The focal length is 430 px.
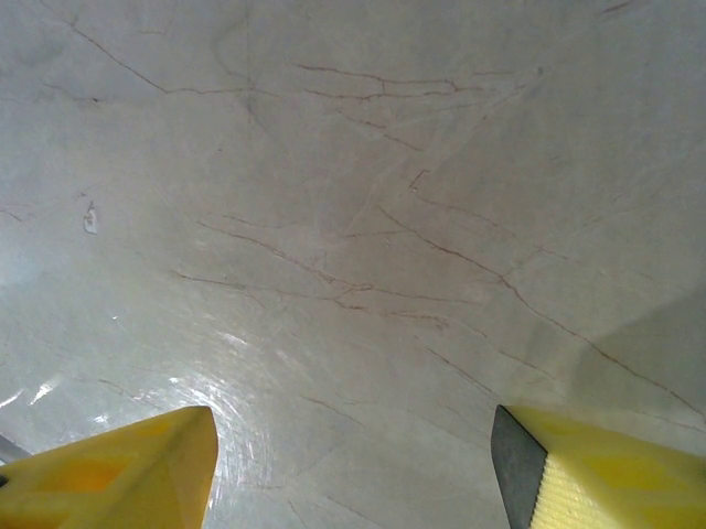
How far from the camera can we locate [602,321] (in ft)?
0.259

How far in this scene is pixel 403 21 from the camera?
0.073 metres

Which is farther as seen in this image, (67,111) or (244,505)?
(244,505)

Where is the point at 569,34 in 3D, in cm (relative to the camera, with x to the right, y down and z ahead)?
(3.3, -3.5, 6.4)

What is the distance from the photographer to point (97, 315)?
5.93 inches

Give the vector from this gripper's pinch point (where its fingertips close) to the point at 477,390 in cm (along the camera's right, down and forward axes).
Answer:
(2.7, -0.7, 0.4)

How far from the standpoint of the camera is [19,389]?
0.207m

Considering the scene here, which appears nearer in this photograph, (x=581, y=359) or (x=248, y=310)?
(x=581, y=359)

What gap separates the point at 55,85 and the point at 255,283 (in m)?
0.075

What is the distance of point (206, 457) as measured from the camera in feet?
0.289

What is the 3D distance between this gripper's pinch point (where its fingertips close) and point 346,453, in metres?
0.036

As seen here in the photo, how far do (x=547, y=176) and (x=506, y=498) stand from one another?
63 millimetres

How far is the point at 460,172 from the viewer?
3.12 inches

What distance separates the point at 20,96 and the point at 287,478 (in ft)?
0.461

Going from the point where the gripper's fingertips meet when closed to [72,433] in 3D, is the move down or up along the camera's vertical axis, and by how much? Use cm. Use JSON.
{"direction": "down", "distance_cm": 4.4}

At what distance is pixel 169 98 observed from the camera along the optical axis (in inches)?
3.94

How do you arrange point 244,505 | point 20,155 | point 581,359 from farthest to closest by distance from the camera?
point 244,505 → point 20,155 → point 581,359

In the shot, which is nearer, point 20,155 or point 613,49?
point 613,49

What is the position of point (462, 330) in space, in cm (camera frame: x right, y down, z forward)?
(2.4, 1.4, 9.2)

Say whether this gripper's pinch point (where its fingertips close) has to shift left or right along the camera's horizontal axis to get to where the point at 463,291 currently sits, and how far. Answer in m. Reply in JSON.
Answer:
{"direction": "right", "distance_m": 0.022}

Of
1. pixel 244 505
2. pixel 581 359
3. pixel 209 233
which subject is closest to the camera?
pixel 581 359

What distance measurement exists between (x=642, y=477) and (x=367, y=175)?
6.9 centimetres

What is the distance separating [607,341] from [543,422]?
1.9 centimetres

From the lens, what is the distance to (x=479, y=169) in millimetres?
78

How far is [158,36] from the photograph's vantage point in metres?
0.095

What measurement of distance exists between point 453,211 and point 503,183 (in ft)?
0.034

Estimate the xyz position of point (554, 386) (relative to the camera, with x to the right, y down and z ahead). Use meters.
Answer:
(0.042, 0.025, 0.088)
